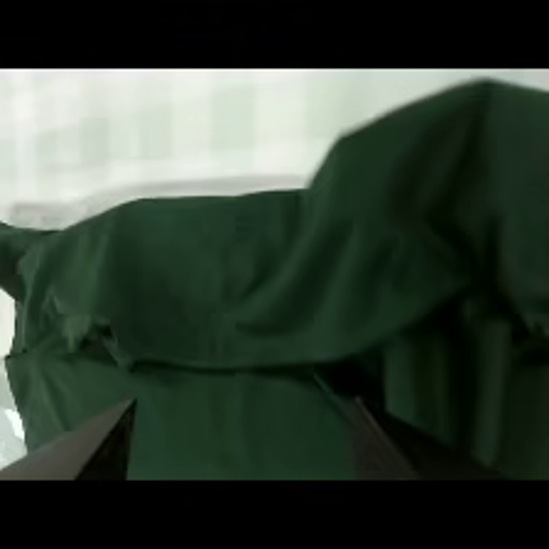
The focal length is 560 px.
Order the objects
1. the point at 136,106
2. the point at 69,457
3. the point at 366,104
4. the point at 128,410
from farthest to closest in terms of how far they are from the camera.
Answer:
the point at 136,106 > the point at 366,104 > the point at 128,410 > the point at 69,457

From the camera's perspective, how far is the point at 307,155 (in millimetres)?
333

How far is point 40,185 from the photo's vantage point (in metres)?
0.540

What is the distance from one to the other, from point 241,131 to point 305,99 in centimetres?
5.2

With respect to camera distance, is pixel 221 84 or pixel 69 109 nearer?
pixel 221 84

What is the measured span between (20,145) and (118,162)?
0.533ft

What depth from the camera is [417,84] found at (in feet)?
0.928

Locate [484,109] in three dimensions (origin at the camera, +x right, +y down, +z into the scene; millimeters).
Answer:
(112, -89, 257)

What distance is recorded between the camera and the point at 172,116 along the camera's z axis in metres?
0.405

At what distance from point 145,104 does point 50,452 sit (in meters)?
0.336

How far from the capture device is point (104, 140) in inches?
18.25

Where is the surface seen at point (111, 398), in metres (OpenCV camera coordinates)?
(-0.085, 0.063, 0.378)

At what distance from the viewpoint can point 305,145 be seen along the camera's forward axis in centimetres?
33.3

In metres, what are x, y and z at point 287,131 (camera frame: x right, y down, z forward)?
(0.030, -0.106, 0.340)

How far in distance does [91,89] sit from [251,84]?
176mm

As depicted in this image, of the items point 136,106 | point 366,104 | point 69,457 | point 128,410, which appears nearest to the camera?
point 69,457

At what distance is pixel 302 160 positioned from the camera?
0.336 meters

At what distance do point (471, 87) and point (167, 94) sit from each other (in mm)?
221

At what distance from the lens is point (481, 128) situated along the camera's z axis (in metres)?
0.257

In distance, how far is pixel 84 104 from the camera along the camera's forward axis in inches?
18.74

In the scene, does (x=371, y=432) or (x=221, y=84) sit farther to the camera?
(x=221, y=84)

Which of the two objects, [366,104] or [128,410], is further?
[366,104]

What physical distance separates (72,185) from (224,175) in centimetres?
18.7
